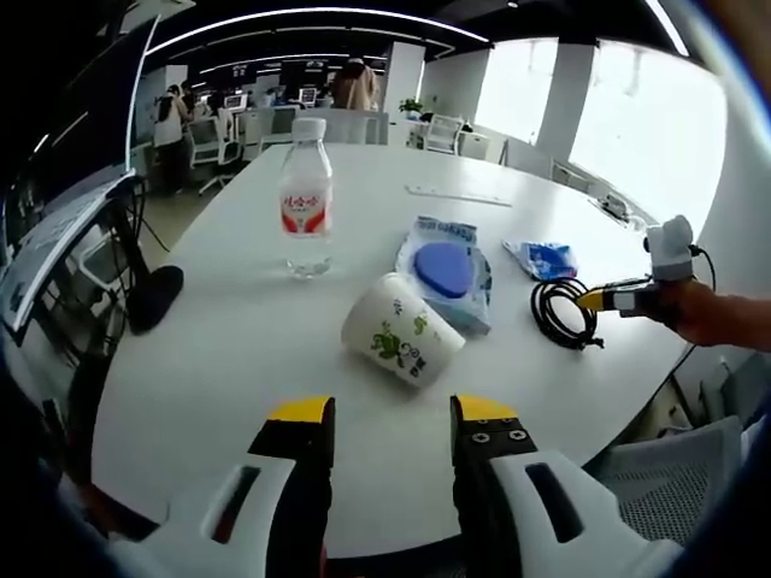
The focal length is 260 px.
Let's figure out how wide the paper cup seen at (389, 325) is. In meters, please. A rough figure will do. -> It measures about 0.08 m.
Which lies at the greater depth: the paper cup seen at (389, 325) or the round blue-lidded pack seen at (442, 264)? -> Probably the round blue-lidded pack.
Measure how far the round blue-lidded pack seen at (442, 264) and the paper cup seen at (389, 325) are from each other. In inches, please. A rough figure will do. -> That's roughly 6 in.
